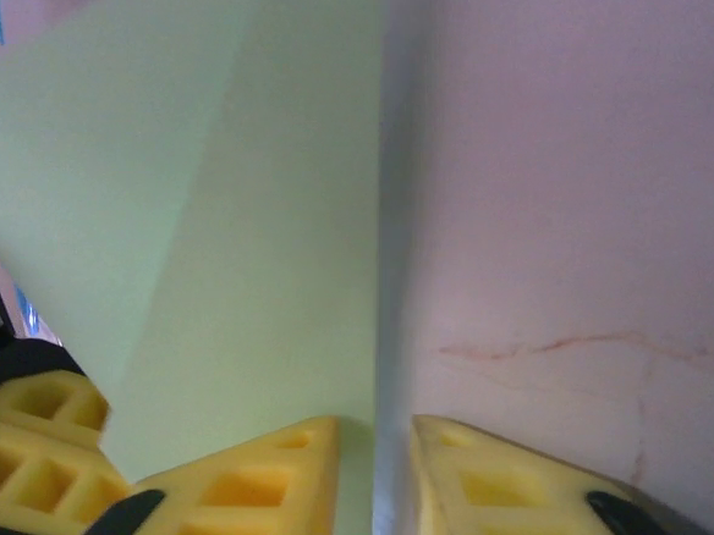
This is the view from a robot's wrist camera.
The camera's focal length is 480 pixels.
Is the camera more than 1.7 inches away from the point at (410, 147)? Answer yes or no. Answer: Yes
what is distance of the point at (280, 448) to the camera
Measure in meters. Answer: 0.077 meters
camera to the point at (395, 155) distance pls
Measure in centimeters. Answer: 8.9 centimeters
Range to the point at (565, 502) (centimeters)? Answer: 6.1 centimeters
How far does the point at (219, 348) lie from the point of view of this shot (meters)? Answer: 0.099 meters
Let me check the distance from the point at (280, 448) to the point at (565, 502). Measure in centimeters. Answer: 4.2 centimeters
